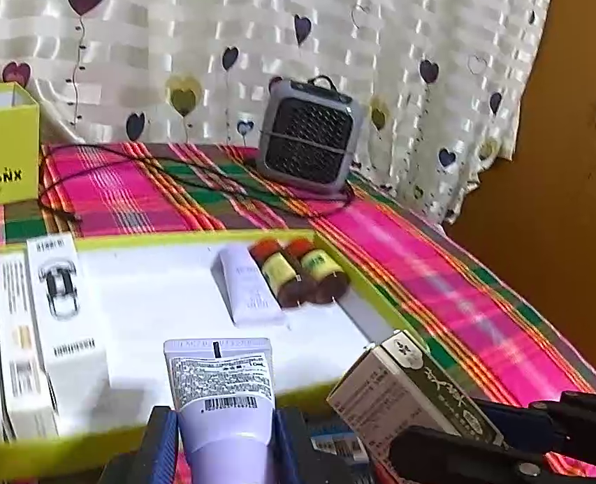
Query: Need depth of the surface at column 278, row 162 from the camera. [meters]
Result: 0.539m
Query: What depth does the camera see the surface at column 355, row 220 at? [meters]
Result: 0.521m
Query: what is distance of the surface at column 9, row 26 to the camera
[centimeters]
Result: 43.4cm
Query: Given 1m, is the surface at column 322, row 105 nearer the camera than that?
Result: yes
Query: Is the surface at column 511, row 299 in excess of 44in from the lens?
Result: no
